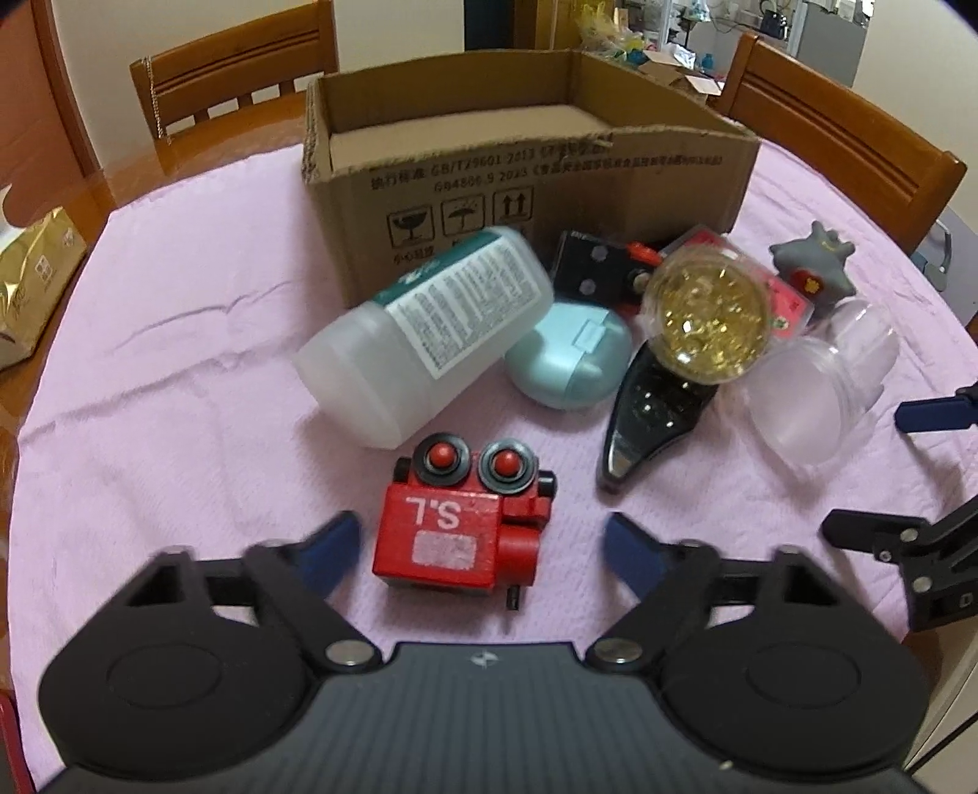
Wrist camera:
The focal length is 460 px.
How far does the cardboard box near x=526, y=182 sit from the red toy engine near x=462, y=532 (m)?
0.152 m

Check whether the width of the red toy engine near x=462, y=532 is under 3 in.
yep

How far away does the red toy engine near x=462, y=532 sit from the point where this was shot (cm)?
13.0 cm

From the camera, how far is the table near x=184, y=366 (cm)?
19.7 cm

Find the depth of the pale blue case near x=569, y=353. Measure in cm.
17.5 cm

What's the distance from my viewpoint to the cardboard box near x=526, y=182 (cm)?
18.7 cm

